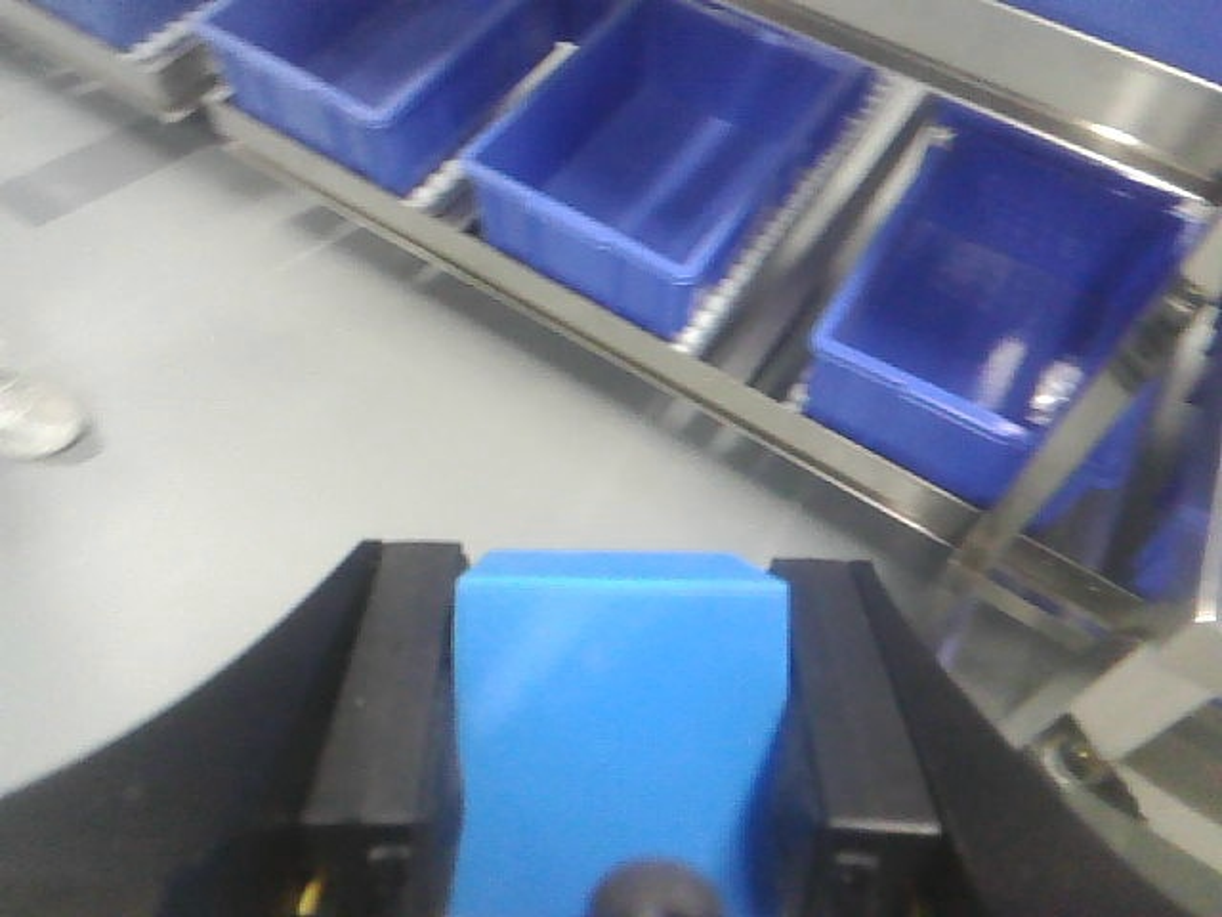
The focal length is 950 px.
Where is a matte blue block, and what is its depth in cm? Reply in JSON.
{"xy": [621, 679], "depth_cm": 10.1}
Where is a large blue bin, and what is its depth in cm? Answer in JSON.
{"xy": [358, 77], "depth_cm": 156.3}
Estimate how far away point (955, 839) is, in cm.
7.5
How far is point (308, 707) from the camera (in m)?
0.08
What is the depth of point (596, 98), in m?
1.43
